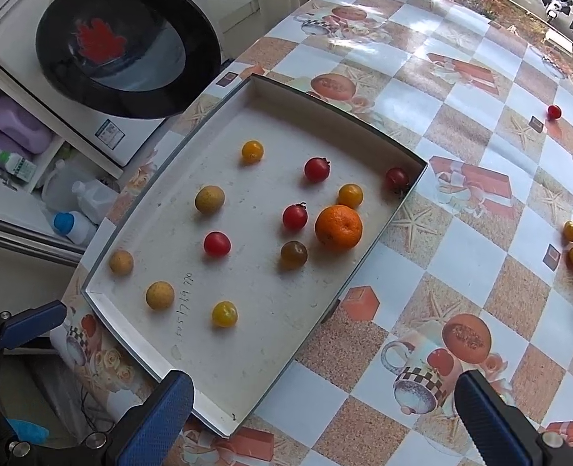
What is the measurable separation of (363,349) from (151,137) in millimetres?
1103

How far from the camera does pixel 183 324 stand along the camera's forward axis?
0.272 metres

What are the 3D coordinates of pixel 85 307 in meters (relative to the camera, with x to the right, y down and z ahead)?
(-0.235, 0.073, 0.299)

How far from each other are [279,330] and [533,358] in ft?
0.825

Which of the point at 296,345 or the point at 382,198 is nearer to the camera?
the point at 296,345

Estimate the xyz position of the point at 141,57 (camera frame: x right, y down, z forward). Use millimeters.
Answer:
(-445, -544, 761)

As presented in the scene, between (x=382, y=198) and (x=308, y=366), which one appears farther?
(x=382, y=198)

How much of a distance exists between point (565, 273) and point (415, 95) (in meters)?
0.261

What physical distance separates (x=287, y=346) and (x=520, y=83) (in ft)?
1.487

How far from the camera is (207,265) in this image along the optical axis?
0.936ft

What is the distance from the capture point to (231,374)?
25.4 centimetres

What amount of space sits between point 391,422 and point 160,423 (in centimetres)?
22.1

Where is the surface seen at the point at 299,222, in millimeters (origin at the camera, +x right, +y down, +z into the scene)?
(11, -9, 268)

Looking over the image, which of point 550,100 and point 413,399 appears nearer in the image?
point 413,399

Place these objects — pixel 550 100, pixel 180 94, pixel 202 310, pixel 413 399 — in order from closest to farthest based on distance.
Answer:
pixel 413 399 < pixel 202 310 < pixel 550 100 < pixel 180 94

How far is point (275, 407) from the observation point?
24.2cm

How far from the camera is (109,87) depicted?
0.694 metres

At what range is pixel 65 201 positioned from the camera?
0.813 metres

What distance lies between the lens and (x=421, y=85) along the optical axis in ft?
1.049

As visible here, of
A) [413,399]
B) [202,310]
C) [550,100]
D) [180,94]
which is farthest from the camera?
[180,94]

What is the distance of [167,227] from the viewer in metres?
0.306

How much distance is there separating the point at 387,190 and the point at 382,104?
111 mm

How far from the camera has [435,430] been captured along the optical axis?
0.212 meters
